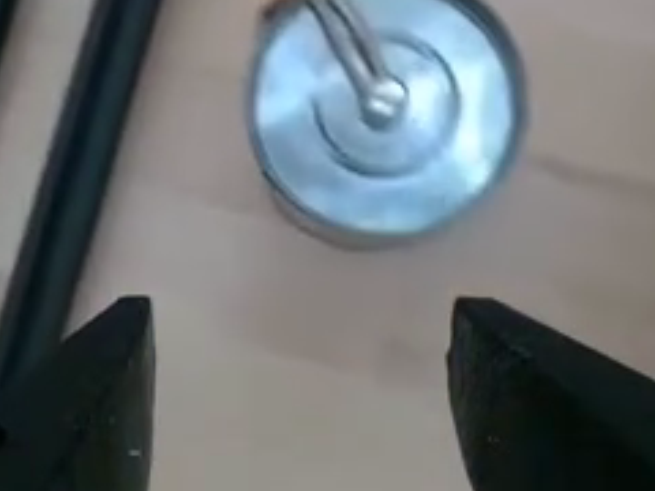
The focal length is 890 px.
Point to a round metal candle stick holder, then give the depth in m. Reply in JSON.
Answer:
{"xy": [383, 110], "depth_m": 0.239}

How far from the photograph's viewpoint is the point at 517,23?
1.086 ft

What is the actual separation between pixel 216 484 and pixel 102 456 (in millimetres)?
258

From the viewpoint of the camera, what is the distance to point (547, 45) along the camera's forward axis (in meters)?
0.331

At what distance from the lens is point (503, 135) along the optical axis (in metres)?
0.246

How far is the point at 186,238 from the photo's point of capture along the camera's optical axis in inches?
12.91

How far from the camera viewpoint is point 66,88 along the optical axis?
314 millimetres

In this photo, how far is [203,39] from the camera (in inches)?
13.00

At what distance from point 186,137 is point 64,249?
0.062 metres

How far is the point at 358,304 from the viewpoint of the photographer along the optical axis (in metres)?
0.328

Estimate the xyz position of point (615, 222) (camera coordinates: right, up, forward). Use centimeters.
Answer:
(10.1, 0.9, 32.9)

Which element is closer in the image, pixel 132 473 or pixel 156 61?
pixel 132 473

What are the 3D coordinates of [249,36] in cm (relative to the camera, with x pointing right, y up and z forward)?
(-3.0, 7.9, 33.0)

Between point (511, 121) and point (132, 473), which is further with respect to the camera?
point (511, 121)

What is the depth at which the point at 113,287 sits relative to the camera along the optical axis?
0.327m

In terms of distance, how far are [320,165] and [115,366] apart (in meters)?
0.164

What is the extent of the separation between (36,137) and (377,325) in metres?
0.145

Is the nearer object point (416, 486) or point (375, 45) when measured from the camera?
point (375, 45)
